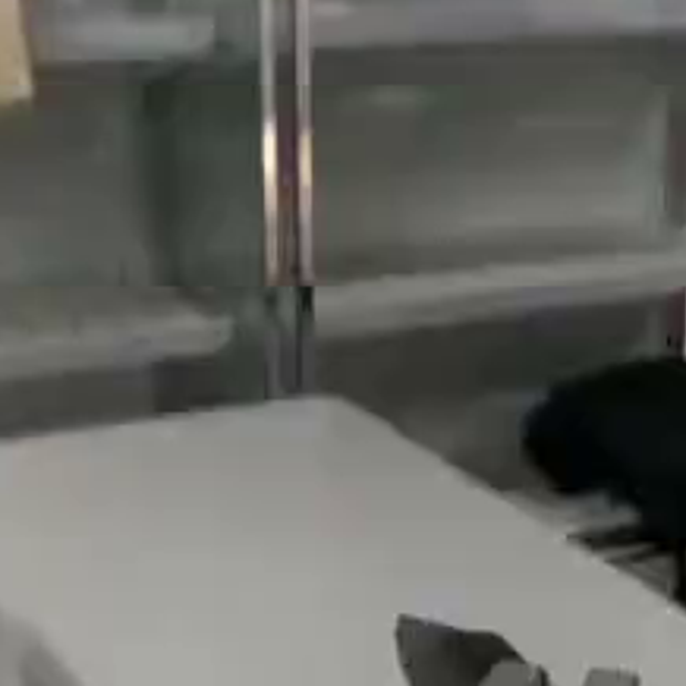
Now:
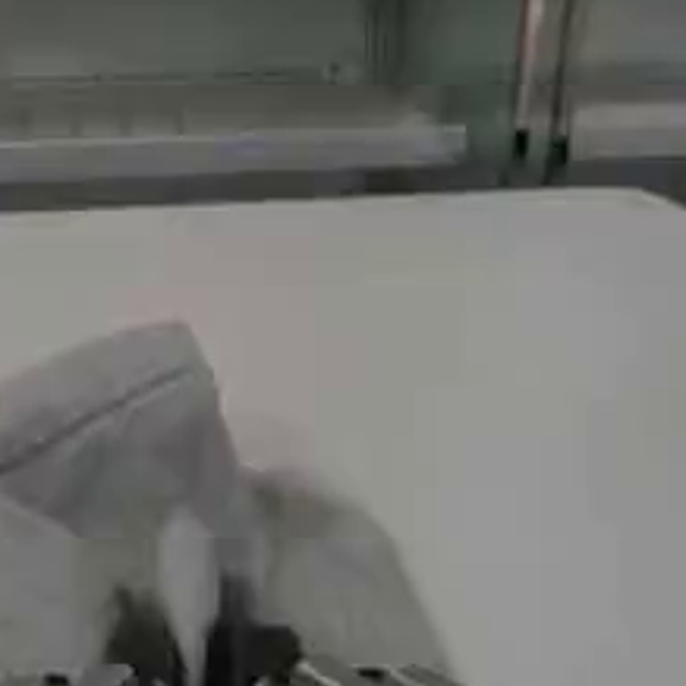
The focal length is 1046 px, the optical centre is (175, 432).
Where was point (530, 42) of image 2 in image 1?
[269, 252]
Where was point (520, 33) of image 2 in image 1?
[261, 244]
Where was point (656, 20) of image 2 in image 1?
[385, 206]
